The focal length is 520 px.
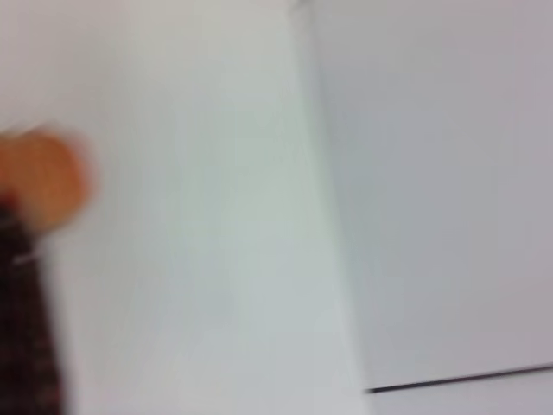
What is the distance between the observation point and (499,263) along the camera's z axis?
385 mm

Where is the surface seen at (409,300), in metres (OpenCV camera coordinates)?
(0.104, 0.075, 0.430)

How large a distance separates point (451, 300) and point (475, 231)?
0.06m

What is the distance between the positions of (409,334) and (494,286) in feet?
0.26

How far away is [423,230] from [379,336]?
0.319 feet

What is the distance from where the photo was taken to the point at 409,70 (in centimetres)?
41.9

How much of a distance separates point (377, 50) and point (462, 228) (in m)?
0.16

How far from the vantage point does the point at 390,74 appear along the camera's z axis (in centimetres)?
43.1

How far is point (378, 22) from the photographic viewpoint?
44.7 centimetres

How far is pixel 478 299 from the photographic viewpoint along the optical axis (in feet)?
1.28

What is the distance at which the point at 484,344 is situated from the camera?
0.38m

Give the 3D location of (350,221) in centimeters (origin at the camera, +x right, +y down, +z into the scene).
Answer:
(6.2, 1.2, 47.9)

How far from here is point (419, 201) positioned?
438 millimetres

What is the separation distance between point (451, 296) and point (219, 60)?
0.26 m

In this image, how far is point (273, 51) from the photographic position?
1.550ft

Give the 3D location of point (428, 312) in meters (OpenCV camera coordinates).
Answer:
(0.115, 0.082, 0.417)

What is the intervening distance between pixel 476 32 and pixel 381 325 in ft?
0.80

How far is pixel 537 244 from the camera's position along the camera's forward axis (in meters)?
0.37
